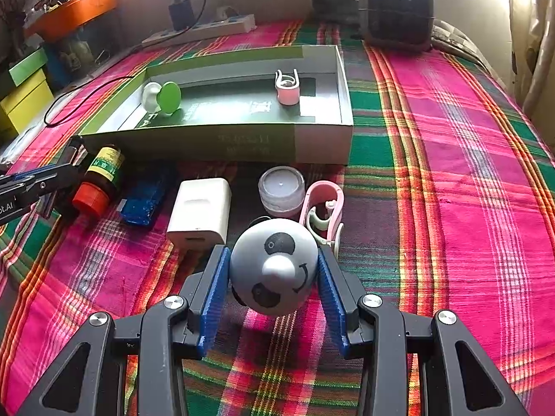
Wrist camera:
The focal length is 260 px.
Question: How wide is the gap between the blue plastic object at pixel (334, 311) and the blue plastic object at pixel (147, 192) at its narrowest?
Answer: ~0.11 m

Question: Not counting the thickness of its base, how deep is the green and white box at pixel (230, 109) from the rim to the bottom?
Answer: ~0.03 m

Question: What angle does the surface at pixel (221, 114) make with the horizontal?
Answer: ~1°

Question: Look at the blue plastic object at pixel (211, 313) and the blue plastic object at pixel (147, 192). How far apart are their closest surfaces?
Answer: ~0.07 m

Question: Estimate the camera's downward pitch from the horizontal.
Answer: ~53°

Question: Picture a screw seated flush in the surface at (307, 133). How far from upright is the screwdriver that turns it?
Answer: ~89°

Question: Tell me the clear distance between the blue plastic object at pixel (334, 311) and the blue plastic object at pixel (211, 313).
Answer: ~0.04 m

